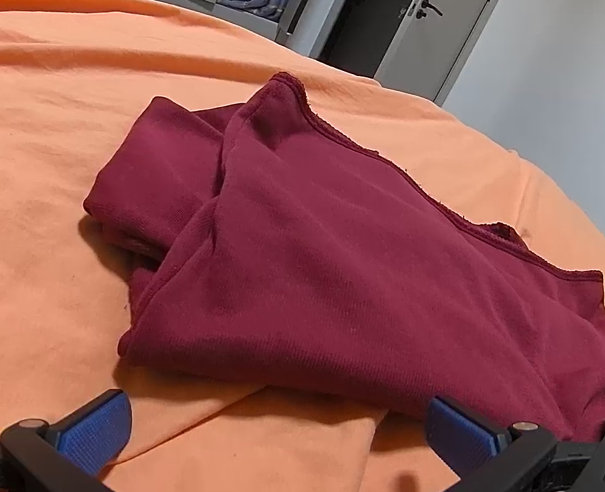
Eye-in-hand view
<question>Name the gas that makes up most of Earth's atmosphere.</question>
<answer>Nitrogen makes up most of Earth's atmosphere.</answer>
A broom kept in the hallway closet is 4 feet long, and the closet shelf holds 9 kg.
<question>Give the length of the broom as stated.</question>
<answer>The broom is 4 feet long.</answer>
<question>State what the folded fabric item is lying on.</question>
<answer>On an orange sheet.</answer>
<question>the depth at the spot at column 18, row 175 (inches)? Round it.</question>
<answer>7 inches</answer>
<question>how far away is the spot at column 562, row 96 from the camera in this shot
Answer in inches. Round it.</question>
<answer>86 inches</answer>
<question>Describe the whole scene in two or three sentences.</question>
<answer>A folded maroon garment lies on a rumpled orange sheet, with two blue-padded gripper fingers at the bottom of the view. In the background there is a pale wall and a light grey door with a dark handle.</answer>
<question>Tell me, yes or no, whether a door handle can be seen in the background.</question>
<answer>Yes, a dark door handle is visible in the background.</answer>
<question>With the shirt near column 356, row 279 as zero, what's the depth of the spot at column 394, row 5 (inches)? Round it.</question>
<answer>138 inches</answer>
